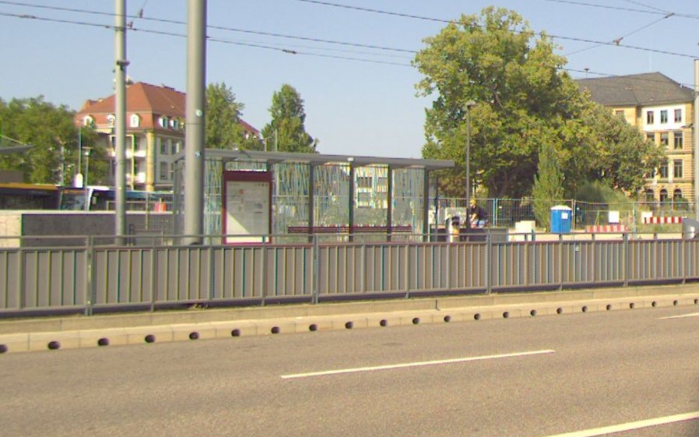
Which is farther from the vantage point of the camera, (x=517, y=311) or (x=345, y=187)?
(x=345, y=187)

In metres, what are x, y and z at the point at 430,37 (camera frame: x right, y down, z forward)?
(8.06, -17.26, 75.52)

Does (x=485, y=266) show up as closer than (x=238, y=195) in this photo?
Yes

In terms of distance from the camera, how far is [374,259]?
11526 mm

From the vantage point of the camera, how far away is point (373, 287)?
11.5 meters

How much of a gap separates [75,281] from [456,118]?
64.1m

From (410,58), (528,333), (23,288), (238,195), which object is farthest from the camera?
(410,58)

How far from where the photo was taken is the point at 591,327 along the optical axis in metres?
9.61

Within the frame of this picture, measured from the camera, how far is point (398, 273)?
38.0ft

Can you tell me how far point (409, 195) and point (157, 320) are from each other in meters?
14.0

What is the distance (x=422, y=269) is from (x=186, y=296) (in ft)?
11.2

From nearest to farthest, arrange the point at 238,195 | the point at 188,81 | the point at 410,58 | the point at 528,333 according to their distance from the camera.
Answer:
the point at 528,333
the point at 188,81
the point at 238,195
the point at 410,58

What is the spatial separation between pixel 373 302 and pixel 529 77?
201 feet

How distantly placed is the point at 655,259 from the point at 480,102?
55934mm

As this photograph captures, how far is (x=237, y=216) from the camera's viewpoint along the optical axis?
21493mm

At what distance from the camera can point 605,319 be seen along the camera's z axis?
10.4m

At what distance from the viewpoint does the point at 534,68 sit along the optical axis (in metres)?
69.1

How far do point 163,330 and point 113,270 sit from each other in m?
1.06

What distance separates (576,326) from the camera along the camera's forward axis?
9.62 m

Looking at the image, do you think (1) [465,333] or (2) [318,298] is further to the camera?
(2) [318,298]

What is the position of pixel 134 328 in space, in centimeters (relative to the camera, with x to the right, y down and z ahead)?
(-250, 126, 983)

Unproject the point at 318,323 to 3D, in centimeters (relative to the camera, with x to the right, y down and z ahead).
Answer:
(-37, 135, 1055)

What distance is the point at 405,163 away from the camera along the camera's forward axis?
2339cm
